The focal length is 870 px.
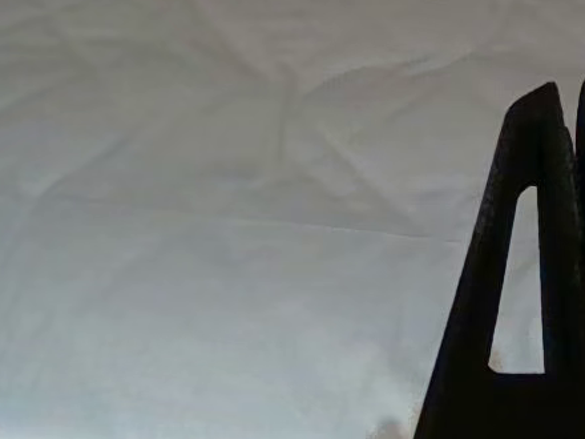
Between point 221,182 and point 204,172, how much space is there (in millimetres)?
17

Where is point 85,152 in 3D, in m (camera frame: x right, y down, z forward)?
(-0.142, -0.049, 0.667)

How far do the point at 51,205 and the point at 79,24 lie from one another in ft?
0.681

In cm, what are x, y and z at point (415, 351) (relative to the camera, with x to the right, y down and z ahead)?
(7.1, 7.6, 50.1)

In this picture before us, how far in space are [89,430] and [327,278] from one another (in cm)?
15.6

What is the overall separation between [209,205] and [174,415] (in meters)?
0.147

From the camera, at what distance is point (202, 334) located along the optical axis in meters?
0.548

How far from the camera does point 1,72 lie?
74.7cm

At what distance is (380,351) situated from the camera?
509 millimetres

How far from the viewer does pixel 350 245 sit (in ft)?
1.843

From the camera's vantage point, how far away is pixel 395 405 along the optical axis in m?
0.491

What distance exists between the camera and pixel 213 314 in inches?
21.77

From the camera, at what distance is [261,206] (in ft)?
1.966

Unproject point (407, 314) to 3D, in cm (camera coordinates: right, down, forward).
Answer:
(6.9, 5.6, 51.7)

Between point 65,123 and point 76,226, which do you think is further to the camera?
point 65,123

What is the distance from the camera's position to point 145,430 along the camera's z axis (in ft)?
1.733

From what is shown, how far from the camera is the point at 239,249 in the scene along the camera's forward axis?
0.579 meters

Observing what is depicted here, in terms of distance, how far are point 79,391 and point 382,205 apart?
0.210 m

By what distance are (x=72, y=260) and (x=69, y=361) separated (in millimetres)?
72
